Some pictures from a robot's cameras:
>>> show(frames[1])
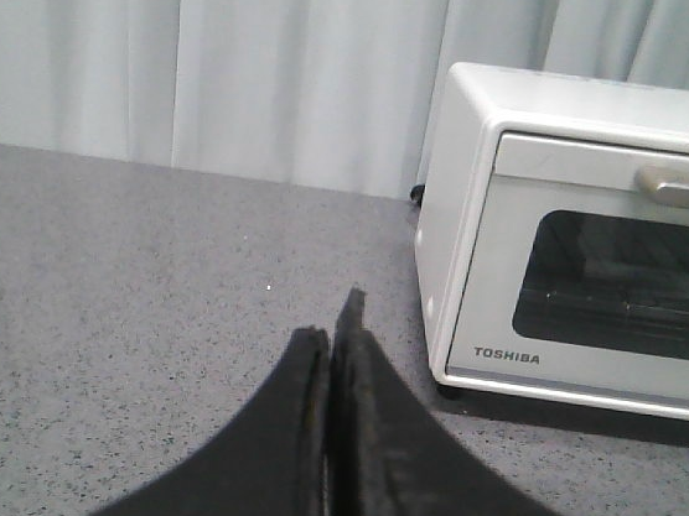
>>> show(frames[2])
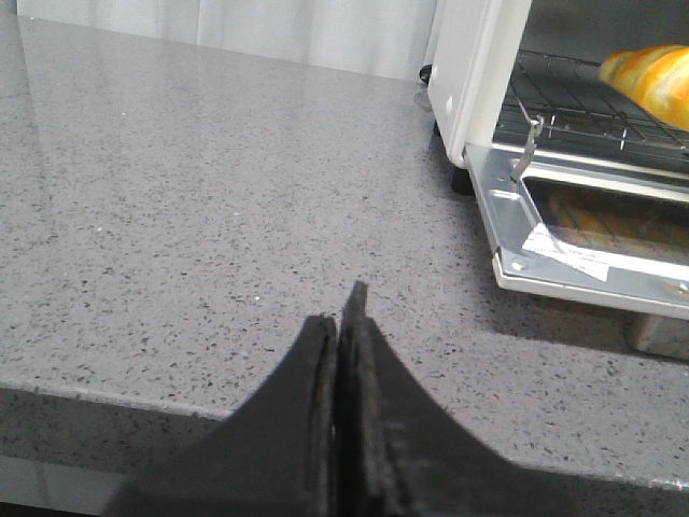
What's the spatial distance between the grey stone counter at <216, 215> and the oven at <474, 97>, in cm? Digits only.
18.3
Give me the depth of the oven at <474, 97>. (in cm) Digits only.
34.8
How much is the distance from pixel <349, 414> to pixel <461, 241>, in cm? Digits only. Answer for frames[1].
27.8
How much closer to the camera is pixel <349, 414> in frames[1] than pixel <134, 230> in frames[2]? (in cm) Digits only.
18.7
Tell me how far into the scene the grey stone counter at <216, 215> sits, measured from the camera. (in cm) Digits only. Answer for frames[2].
31.1
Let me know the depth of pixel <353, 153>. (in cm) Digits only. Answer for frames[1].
75.8
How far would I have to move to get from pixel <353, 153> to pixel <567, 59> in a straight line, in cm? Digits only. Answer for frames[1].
26.6
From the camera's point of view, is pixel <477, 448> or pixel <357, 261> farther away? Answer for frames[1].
pixel <357, 261>
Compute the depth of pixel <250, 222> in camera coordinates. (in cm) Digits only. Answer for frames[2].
30.9
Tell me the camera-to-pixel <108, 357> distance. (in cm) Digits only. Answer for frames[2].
20.0
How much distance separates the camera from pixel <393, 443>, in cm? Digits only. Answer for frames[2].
6.8
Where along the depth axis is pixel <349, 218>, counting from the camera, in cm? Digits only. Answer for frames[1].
69.4
